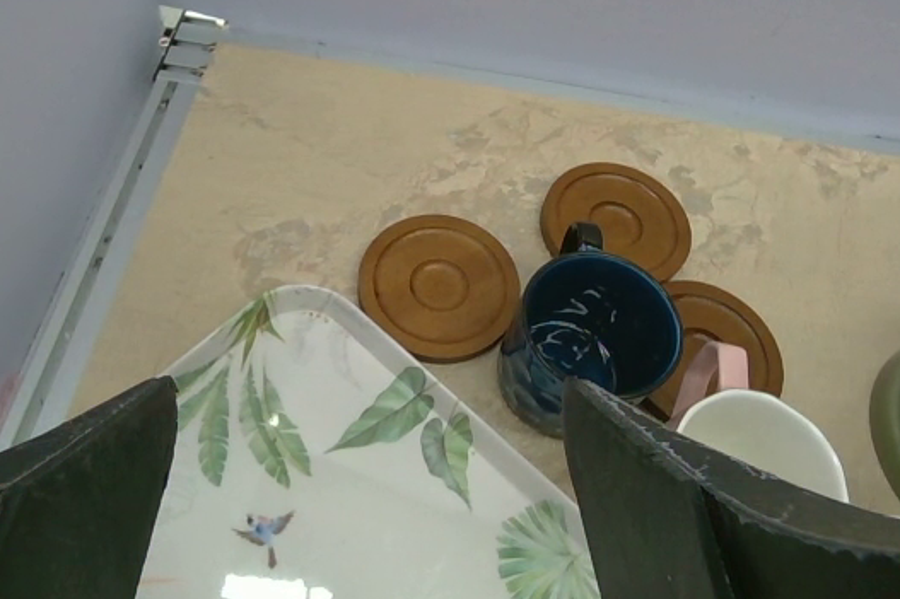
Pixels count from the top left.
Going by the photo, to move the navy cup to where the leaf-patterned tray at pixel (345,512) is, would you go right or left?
left
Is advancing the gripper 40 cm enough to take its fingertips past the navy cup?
yes
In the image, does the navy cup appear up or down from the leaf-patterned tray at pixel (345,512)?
up
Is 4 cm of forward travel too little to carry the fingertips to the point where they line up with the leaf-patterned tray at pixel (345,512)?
yes
